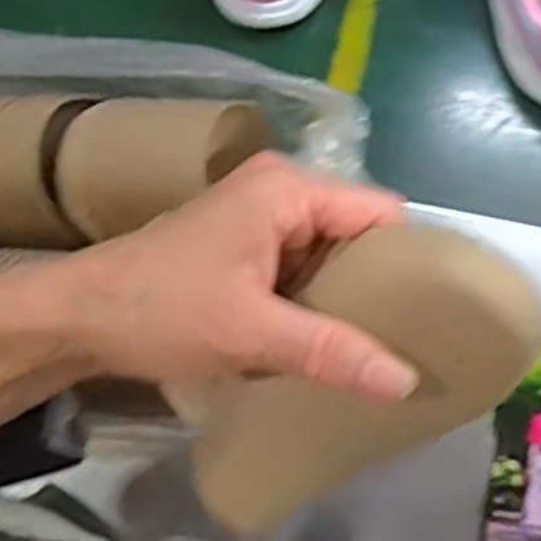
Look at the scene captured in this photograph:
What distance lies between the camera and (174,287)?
29.0 cm

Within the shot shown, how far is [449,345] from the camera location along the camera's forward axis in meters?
0.282

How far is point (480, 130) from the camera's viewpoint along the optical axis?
24.46 inches

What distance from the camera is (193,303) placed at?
0.289m

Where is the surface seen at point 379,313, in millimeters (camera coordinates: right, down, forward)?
(35, 13, 284)

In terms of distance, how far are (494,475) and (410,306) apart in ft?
0.986

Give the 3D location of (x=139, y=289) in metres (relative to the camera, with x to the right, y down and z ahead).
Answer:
(-0.040, 0.005, 0.292)

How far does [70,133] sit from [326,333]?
237 mm

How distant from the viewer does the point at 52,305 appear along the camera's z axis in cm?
30.2

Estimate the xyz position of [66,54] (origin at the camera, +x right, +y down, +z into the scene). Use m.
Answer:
(-0.114, -0.123, 0.507)

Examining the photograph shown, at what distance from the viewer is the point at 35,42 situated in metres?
0.505

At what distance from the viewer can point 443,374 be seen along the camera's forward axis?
0.288 metres

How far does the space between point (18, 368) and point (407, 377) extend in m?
0.128

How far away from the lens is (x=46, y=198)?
0.482 m

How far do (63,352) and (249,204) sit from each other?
7.9 centimetres

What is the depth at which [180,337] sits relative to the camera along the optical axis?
0.951ft
